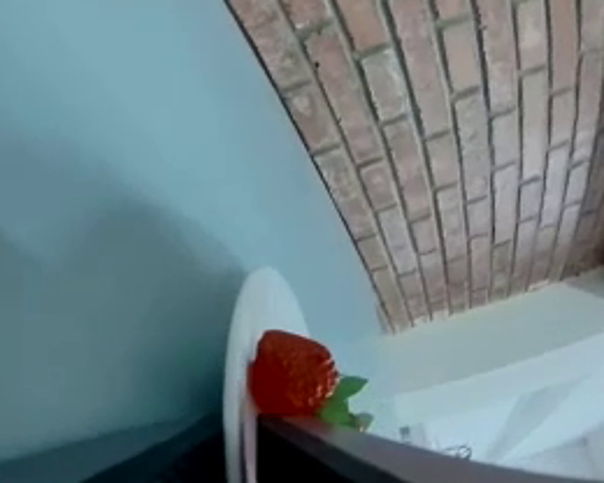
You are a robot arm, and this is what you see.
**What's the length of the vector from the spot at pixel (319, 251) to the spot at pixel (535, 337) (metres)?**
0.839 m

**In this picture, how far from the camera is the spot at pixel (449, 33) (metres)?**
0.430 m

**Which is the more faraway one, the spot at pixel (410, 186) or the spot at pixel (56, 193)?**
the spot at pixel (410, 186)

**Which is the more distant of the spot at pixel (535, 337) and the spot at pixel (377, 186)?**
the spot at pixel (535, 337)

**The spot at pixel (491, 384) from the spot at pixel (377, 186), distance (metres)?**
0.736 m

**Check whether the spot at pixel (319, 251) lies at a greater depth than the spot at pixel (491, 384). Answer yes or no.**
no

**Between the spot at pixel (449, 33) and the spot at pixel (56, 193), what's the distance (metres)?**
0.513 m

